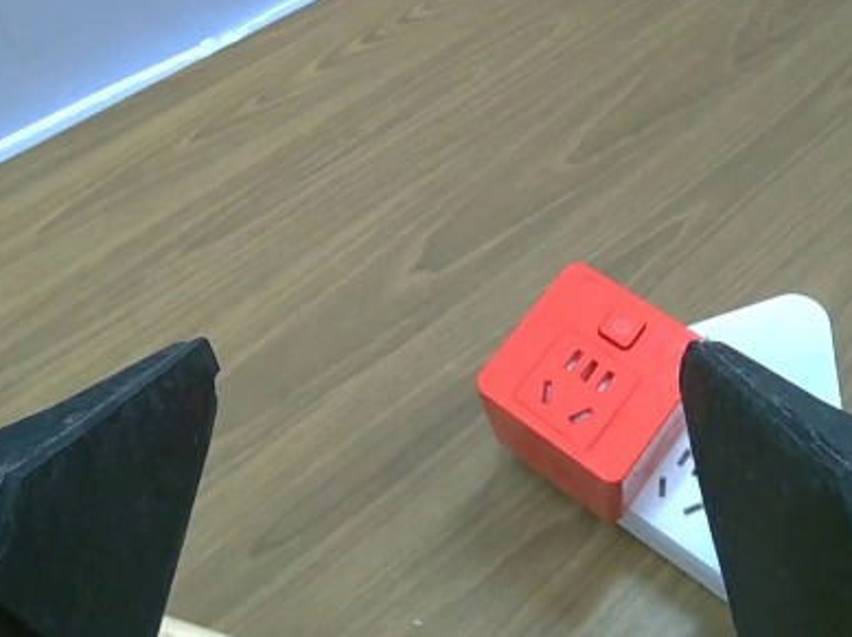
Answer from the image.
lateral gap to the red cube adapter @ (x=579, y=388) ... Right 3.8 cm
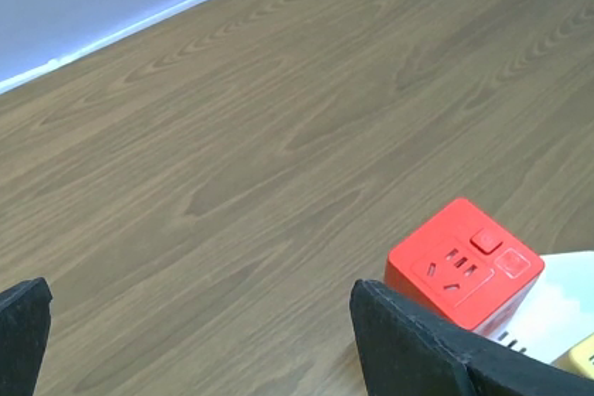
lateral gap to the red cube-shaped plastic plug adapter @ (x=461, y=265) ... Right 13.4 cm
